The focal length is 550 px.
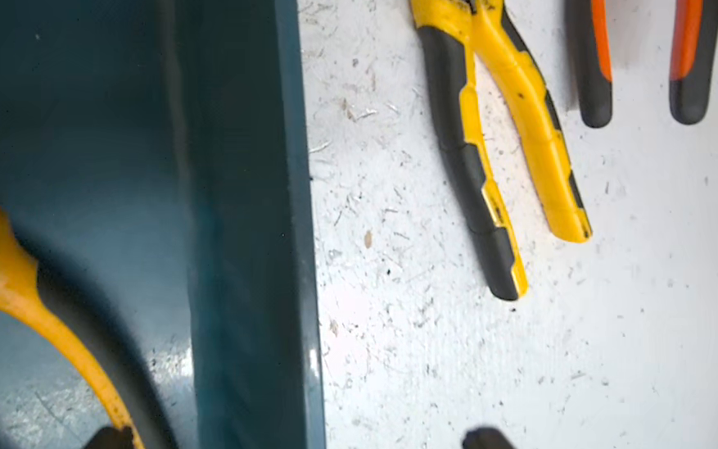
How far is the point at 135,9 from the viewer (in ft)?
0.51

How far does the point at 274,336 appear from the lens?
0.14 meters

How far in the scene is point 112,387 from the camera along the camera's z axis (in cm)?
15.9

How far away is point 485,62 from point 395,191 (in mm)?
60

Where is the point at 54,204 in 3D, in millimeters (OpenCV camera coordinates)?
(-92, -6, 156)

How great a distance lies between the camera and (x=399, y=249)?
225 mm

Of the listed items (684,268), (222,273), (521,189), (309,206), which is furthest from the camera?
(684,268)

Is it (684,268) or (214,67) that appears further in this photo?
(684,268)

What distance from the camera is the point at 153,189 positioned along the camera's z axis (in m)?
0.17

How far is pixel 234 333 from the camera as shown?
17.2 centimetres

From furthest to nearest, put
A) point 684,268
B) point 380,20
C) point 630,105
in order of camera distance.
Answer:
1. point 684,268
2. point 630,105
3. point 380,20

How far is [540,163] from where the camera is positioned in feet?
0.79

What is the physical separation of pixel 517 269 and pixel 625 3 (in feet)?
0.44

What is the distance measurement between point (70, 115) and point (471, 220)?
0.15 meters

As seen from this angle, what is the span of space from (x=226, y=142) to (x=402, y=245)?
0.10m

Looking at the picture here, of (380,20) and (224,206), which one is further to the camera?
(380,20)

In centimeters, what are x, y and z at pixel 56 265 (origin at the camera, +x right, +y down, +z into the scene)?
(-9.2, 1.1, 16.0)

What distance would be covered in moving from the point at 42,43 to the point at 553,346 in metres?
0.25

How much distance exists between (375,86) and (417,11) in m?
0.03

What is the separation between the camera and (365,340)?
0.738 ft

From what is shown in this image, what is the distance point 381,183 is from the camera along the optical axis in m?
0.22

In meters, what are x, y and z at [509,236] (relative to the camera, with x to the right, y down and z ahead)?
(0.058, 0.003, 0.230)

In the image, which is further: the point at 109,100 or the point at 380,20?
the point at 380,20
